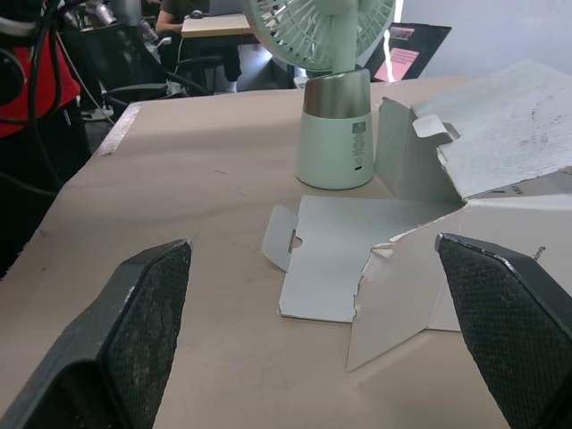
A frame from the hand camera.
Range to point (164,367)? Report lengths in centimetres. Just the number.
7.7
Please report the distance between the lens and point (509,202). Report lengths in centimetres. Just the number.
13.8
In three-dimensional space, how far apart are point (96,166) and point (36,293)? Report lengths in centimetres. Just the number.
20.6
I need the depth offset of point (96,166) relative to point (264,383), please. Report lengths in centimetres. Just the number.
22.2
